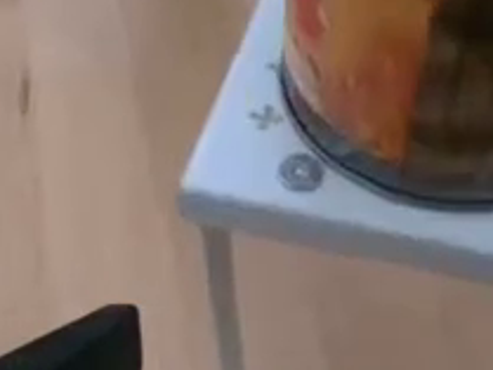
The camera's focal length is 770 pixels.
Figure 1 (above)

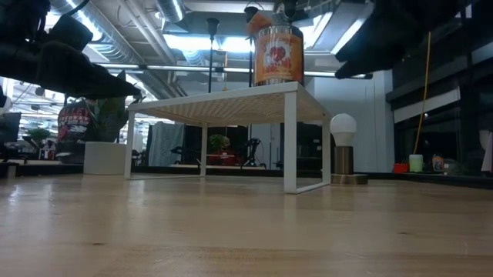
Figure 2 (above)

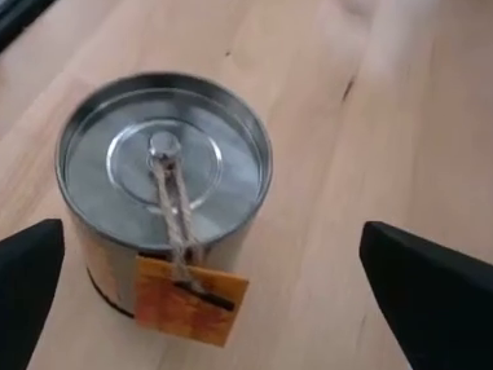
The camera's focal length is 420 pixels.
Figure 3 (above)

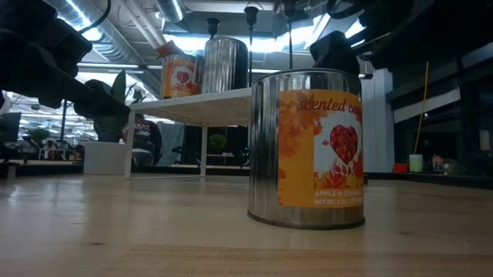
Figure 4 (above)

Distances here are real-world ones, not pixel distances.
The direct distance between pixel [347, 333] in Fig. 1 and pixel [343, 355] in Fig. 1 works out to 9 millimeters.
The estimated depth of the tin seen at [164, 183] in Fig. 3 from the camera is 129 millimeters.
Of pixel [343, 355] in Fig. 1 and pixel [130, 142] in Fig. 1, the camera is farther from pixel [130, 142] in Fig. 1.
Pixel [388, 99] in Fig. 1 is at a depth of 138 millimeters.
